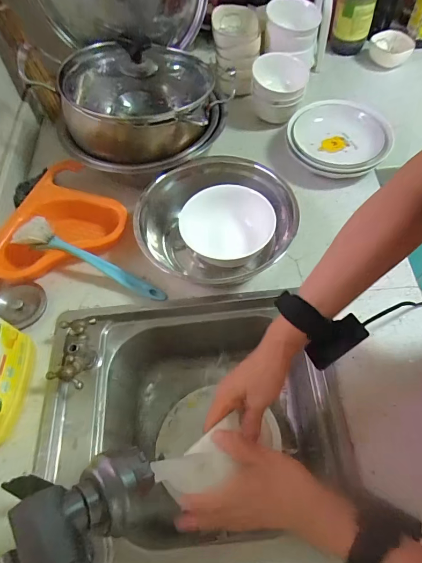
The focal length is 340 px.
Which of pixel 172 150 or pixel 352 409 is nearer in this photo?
pixel 352 409

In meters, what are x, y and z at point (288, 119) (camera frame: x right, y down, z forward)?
(0.167, -0.329, 0.735)

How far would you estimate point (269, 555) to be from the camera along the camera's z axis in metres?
0.367

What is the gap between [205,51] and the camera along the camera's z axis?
3.032 ft

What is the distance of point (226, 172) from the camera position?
2.015ft

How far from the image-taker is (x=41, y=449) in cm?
43.1

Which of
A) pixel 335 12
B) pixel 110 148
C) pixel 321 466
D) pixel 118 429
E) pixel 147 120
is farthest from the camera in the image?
pixel 335 12

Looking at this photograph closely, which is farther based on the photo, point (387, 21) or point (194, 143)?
point (387, 21)

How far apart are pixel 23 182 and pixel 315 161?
1.800 ft

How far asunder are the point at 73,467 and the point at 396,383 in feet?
1.465

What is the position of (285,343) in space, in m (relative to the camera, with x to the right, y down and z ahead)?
(0.077, 0.065, 0.335)

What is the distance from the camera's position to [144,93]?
715mm

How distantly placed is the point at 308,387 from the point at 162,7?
781 millimetres

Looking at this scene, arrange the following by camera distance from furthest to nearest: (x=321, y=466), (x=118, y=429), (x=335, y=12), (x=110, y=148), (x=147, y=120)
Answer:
1. (x=335, y=12)
2. (x=110, y=148)
3. (x=147, y=120)
4. (x=118, y=429)
5. (x=321, y=466)

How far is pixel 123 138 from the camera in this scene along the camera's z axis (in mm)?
581

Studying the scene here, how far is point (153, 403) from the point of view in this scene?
2.004 ft

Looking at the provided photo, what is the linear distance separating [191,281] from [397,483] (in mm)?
390

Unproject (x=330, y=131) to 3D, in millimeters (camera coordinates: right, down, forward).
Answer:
(246, -297, 704)

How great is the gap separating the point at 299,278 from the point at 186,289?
0.186 meters

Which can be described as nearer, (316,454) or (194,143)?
(316,454)

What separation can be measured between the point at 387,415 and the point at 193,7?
0.831 meters

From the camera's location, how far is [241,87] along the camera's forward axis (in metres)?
0.806

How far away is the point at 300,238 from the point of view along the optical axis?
59.2cm
